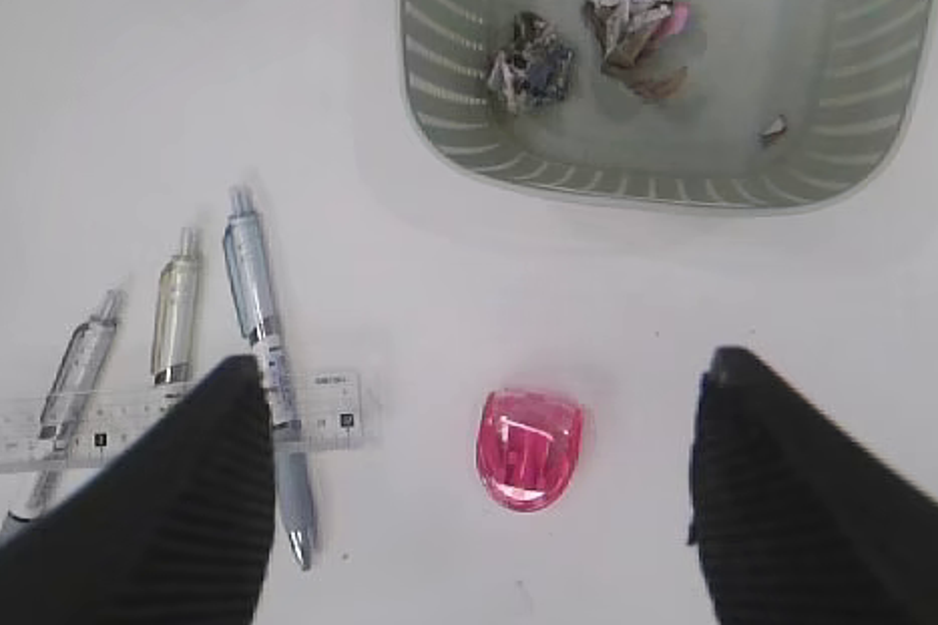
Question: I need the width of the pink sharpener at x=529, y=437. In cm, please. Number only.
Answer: 3.6

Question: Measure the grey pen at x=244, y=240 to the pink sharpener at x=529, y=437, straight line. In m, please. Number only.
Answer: 0.136

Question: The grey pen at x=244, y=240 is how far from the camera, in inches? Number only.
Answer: 15.4

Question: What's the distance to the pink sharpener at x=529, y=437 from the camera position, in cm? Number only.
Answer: 35.8

